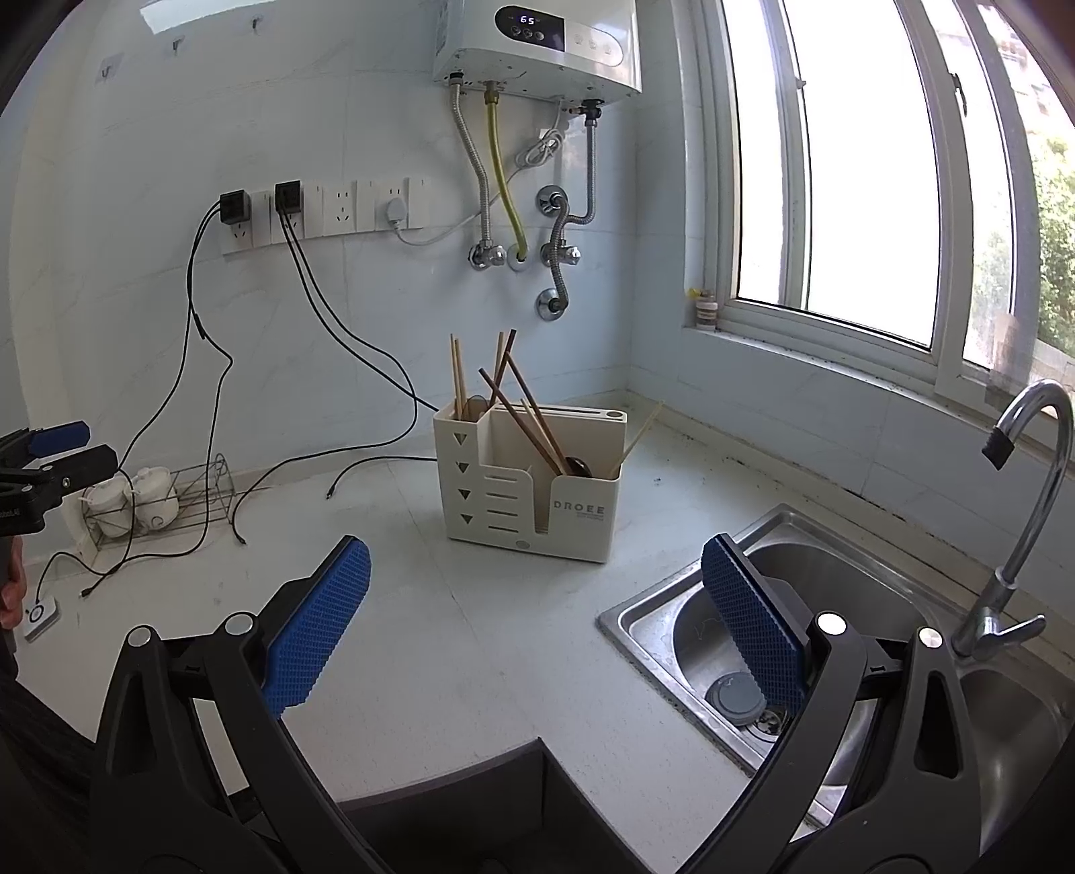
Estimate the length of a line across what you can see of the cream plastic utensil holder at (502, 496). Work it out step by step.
Actual size ≈ 20.8 cm
Edge pixels: (438, 473), (618, 487)
Size in pixels = √((618 - 438)² + (487 - 473)²) = 181 px
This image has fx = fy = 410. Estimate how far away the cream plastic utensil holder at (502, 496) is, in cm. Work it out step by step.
Distance from the camera = focal length × actual size / size in pixels = 410 × 20.8 / 181 = 47.1 cm
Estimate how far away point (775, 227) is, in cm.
63.3
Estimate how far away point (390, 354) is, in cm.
67.2
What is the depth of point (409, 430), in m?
0.738
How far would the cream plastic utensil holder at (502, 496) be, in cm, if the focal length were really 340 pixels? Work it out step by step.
Distance from the camera = focal length × actual size / size in pixels = 340 × 20.8 / 181 = 39.1 cm
